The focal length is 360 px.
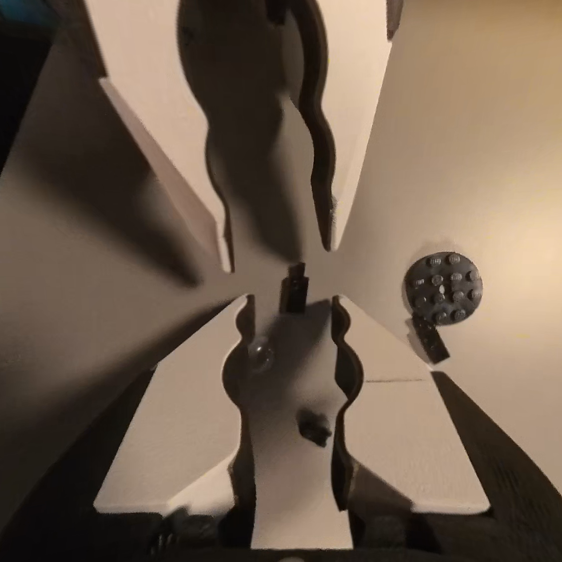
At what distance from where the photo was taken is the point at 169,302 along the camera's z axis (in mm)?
162

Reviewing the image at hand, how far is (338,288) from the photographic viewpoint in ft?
0.521

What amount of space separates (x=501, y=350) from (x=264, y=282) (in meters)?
0.110

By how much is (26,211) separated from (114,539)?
161mm

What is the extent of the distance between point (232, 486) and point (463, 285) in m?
0.130

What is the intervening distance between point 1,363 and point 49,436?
39 millimetres

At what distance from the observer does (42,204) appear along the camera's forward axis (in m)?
0.170

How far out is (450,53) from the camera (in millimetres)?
167

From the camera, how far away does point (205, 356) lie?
98mm

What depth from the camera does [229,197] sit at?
166 millimetres

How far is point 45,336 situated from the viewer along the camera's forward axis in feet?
0.537

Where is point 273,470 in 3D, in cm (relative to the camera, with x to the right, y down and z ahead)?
(-0.3, 8.6, 15.1)

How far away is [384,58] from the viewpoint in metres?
0.111

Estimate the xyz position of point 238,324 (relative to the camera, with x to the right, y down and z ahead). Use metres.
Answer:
(-0.013, 0.015, 0.117)

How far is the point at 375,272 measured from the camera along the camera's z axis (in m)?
0.159

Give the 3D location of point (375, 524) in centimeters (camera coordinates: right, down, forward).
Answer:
(1.6, 4.1, 5.4)
